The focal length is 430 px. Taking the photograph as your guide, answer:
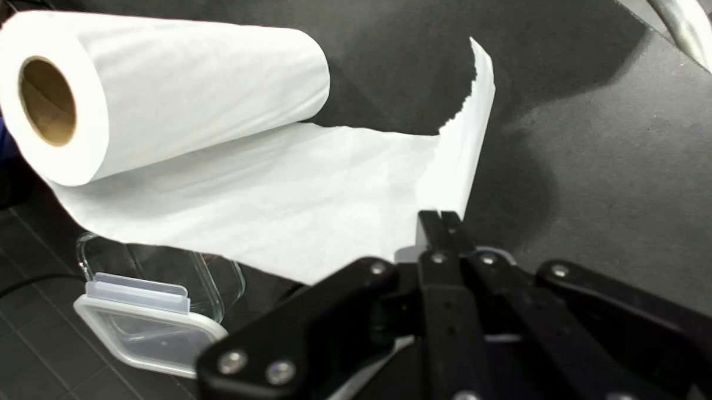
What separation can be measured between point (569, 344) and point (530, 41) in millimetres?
259

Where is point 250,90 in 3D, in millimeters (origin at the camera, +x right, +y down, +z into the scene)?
(-61, -64, 252)

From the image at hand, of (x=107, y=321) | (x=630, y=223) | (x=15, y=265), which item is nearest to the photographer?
(x=630, y=223)

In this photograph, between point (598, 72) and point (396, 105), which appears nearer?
point (598, 72)

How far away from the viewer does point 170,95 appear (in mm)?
197

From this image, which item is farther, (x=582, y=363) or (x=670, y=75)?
(x=670, y=75)

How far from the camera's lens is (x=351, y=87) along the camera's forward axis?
1.154 feet

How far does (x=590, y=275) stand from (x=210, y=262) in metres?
0.377

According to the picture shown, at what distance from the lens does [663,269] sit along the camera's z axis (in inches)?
11.90

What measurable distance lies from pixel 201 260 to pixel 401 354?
367mm

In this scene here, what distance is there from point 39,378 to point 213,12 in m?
0.452

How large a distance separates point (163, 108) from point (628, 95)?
277mm

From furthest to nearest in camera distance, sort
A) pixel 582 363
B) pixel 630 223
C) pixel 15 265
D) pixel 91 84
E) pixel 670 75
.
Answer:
pixel 15 265 → pixel 630 223 → pixel 670 75 → pixel 91 84 → pixel 582 363

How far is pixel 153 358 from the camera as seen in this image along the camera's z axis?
0.498m

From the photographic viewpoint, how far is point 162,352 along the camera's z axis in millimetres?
484

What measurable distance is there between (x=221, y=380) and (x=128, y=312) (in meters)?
0.410

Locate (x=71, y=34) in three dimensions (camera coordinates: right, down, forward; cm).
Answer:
(-10.3, -6.0, 15.9)

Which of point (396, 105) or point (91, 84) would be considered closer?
point (91, 84)

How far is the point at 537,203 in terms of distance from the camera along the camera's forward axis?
1.057 feet

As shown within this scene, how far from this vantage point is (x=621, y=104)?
0.281 meters

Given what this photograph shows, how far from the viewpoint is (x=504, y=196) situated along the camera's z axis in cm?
33.0

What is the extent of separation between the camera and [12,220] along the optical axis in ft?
1.811

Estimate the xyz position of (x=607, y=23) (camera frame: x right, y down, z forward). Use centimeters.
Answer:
(15.9, -11.2, 27.1)
